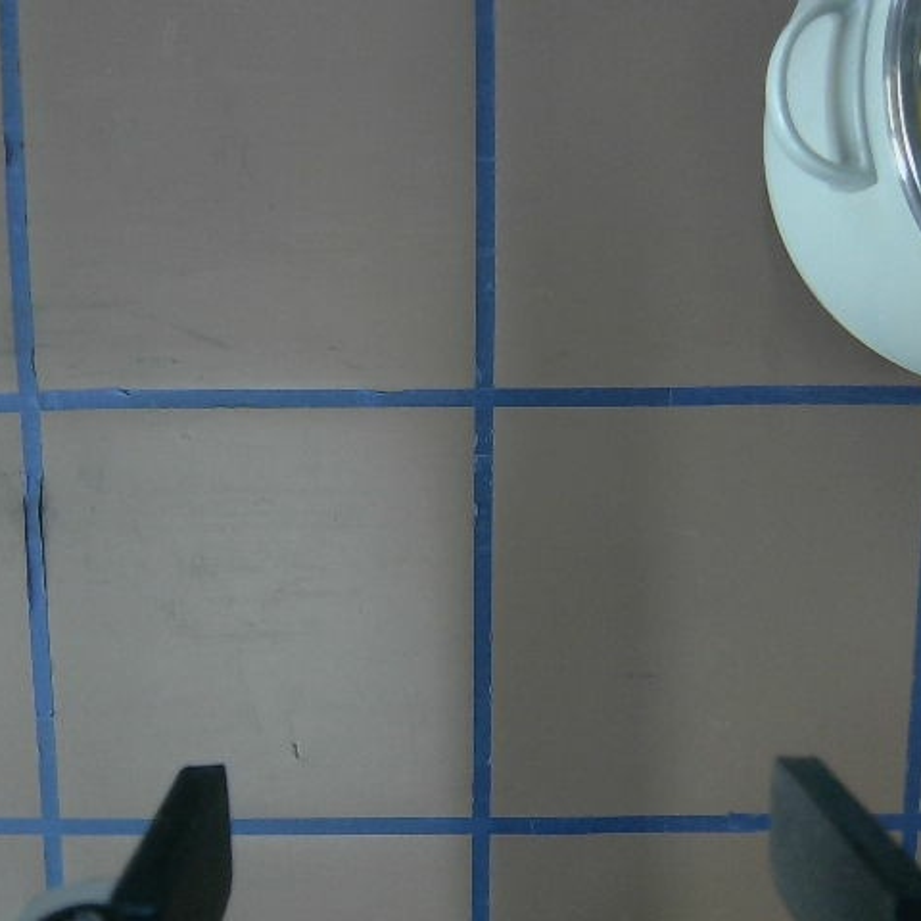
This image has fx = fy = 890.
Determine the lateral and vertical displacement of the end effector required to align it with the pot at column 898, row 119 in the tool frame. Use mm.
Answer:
Right: 159 millimeters; up: 164 millimeters.
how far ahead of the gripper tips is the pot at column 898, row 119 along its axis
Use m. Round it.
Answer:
0.17 meters.
